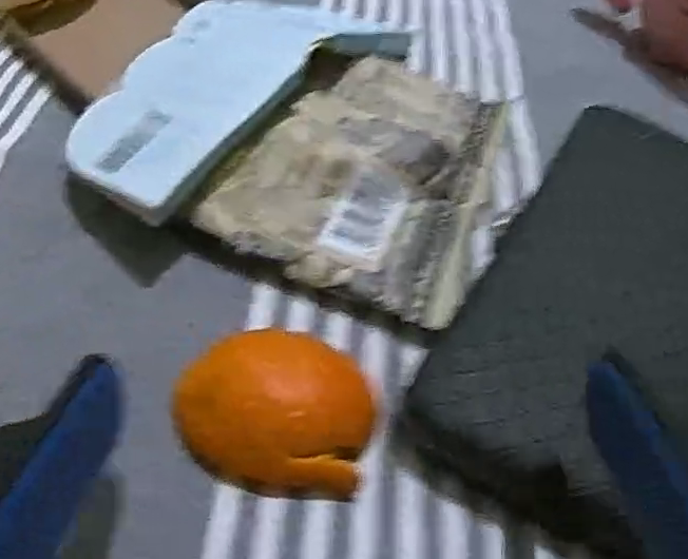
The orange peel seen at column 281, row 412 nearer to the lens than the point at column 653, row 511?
No
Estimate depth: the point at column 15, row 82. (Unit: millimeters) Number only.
218
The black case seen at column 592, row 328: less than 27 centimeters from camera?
Yes
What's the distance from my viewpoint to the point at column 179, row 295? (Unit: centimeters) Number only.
17.1
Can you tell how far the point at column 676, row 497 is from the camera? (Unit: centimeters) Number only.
7.6
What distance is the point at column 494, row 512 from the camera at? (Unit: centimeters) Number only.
14.2
